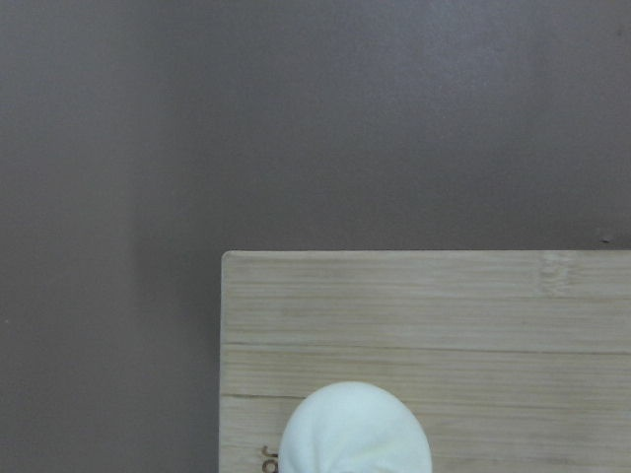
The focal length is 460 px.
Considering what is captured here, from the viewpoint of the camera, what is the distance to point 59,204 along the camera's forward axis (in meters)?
0.24

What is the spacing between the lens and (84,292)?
0.23 meters

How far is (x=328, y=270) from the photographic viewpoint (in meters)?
0.20

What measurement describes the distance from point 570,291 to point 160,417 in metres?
0.20

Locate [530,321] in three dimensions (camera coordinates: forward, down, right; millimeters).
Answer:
(193, 37, 91)

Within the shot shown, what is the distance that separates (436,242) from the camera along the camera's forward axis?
215mm

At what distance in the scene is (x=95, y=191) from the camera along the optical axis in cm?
23.6

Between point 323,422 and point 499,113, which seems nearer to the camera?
point 323,422

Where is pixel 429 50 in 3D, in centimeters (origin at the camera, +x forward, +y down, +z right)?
(22.0, -8.9, 5.4)

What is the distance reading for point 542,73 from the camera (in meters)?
0.21

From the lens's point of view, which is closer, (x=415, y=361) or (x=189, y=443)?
(x=415, y=361)

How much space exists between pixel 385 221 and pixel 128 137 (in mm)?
138

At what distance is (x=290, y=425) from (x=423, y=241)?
3.97 inches

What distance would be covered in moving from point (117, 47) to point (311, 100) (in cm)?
10.6

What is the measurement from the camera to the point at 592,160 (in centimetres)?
20.9

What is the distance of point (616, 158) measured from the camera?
0.21 metres

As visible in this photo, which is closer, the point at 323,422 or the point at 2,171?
the point at 323,422

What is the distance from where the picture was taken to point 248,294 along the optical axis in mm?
208

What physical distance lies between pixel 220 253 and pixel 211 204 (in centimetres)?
2.5

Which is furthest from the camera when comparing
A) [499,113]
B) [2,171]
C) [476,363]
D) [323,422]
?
[2,171]

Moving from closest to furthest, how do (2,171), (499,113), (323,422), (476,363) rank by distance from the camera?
1. (323,422)
2. (476,363)
3. (499,113)
4. (2,171)

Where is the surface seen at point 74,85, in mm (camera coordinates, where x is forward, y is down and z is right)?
(239, -79, -127)

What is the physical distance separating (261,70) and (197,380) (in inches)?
6.21
